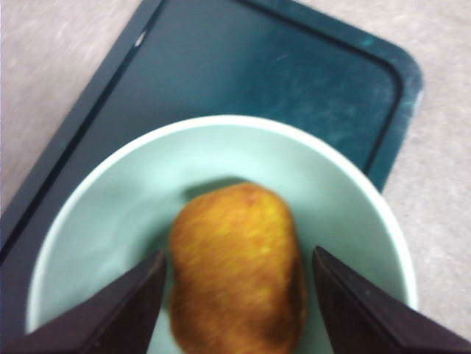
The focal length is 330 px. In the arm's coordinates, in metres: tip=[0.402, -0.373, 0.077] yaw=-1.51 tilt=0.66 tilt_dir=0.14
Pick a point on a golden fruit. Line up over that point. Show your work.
Golden fruit: pixel (237, 269)
Going straight down, the gripper lands at: (243, 258)
Gap right in the picture ≈ -0.001 m
Gap up in the picture ≈ -0.004 m
Picture right, in the arm's axes = (cos(yaw), sin(yaw)) = (cos(-1.51), sin(-1.51)) = (0.061, -0.998)
Picture up, in the arm's axes = (-sin(yaw), cos(yaw)) = (0.998, 0.061)
Move = gap right × picture right + gap up × picture up = -0.001 × (0.061, -0.998) + (-0.004) × (0.998, 0.061) = (-0.004, 0.001) m
Target = tip + move = (0.402, -0.373) + (-0.004, 0.001) = (0.398, -0.372) m
Length of the move = √((-0.004)² + 0.001²) = 0.004 m
Lined up already (within 0.02 m)? 0.004 < 0.02, so yes
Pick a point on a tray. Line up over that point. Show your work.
Tray: pixel (243, 66)
Going straight down, the gripper lands at: (243, 258)
Gap right in the picture ≈ 0.000 m
Gap up in the picture ≈ 0.108 m
Picture right, in the arm's axes = (cos(yaw), sin(yaw)) = (cos(-1.51), sin(-1.51)) = (0.061, -0.998)
Picture up, in the arm's axes = (-sin(yaw), cos(yaw)) = (0.998, 0.061)
Move = gap right × picture right + gap up × picture up = 0.000 × (0.061, -0.998) + 0.108 × (0.998, 0.061) = (0.108, 0.007) m
Target = tip + move = (0.402, -0.373) + (0.108, 0.007) = (0.510, -0.366) m
Length of the move = √(0.108² + 0.007²) = 0.108 m
Lined up already (within 0.02 m)? 0.108 ≥ 0.02, so no
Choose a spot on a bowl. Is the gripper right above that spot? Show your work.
Bowl: pixel (118, 214)
Going straight down, the gripper lands at: (243, 258)
Gap right in the picture ≈ -0.051 m
Gap up in the picture ≈ 0.018 m
Picture right, in the arm's axes = (cos(yaw), sin(yaw)) = (cos(-1.51), sin(-1.51)) = (0.061, -0.998)
Picture up, in the arm's axes = (-sin(yaw), cos(yaw)) = (0.998, 0.061)
Move = gap right × picture right + gap up × picture up = -0.051 × (0.061, -0.998) + 0.018 × (0.998, 0.061) = (0.015, 0.052) m
Target = tip + move = (0.402, -0.373) + (0.015, 0.052) = (0.417, -0.321) m
Length of the move = √(0.015² + 0.052²) = 0.054 m
Lined up (within 0.02 m)? 0.054 ≥ 0.02, so no
